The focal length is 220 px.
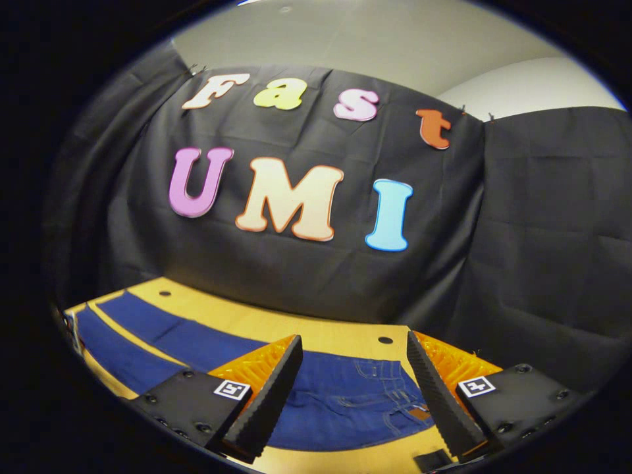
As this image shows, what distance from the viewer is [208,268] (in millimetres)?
723

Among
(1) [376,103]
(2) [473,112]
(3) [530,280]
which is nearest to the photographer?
(3) [530,280]

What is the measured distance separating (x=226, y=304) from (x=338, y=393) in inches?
21.03

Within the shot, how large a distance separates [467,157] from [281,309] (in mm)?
1105

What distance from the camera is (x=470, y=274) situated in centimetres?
73.3

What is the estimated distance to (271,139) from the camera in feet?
2.252

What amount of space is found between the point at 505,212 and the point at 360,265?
673 mm

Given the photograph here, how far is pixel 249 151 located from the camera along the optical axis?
2.245ft

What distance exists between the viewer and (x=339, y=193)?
2.318 feet

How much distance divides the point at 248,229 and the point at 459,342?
1.077m

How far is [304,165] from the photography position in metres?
0.696

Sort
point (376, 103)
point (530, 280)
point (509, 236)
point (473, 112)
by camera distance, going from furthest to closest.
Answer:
point (473, 112) > point (376, 103) > point (509, 236) > point (530, 280)

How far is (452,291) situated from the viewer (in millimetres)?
745

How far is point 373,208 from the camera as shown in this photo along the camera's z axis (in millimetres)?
717

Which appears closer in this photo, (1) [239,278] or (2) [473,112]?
(1) [239,278]

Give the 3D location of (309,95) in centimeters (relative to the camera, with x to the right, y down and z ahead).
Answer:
(-6.3, -66.2, 68.5)

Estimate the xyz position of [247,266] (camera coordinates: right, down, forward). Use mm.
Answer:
(-250, 118, 722)

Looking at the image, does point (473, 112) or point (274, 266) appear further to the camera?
point (473, 112)

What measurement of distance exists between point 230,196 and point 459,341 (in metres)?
1.212

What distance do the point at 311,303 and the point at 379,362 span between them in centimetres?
35.3

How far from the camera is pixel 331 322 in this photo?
726 millimetres

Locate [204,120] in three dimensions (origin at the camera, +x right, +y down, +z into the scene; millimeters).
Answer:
(-506, -549, 663)
